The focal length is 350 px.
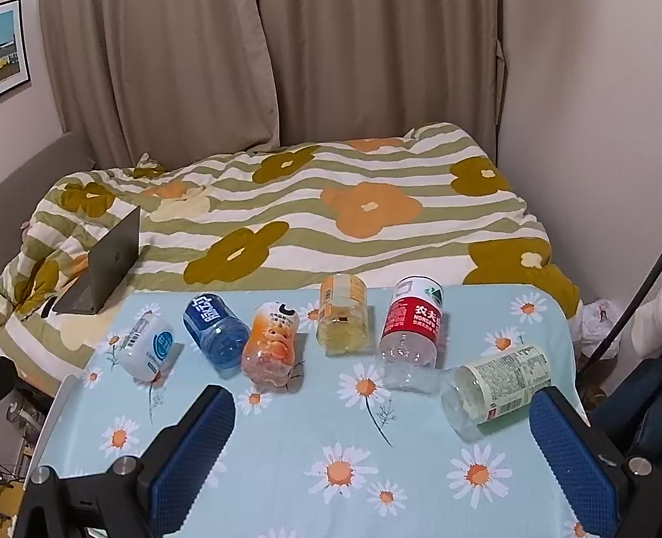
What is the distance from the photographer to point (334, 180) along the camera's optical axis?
1.109 m

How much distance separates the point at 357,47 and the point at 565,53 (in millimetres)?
862

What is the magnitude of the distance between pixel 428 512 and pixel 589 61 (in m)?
1.038

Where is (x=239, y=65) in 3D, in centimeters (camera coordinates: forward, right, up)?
(129.8, -41.7, 86.9)

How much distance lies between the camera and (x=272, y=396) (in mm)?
383

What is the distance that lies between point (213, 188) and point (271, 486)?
45.97 inches

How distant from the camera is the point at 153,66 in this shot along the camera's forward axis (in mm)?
1319

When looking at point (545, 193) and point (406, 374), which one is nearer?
point (406, 374)

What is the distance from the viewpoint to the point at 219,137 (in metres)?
1.523

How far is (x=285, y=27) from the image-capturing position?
120.3 centimetres

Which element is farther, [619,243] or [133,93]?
[133,93]

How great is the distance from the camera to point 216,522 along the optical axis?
27.0 cm

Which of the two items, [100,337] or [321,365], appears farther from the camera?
[100,337]

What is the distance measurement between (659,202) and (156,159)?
2086 millimetres

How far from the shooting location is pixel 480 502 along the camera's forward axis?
0.251 metres

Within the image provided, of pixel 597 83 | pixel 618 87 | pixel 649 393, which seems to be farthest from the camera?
pixel 597 83

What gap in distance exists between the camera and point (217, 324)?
398 mm

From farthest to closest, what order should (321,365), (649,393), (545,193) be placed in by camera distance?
(545,193) > (321,365) > (649,393)

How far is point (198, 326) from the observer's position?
16.09 inches

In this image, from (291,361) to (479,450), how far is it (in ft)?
0.725

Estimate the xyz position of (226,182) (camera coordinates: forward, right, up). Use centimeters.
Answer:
(130.1, -41.0, 33.6)

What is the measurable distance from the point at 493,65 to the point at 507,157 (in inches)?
16.15

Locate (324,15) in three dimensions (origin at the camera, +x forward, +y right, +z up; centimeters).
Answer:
(118.8, -6.8, 105.5)
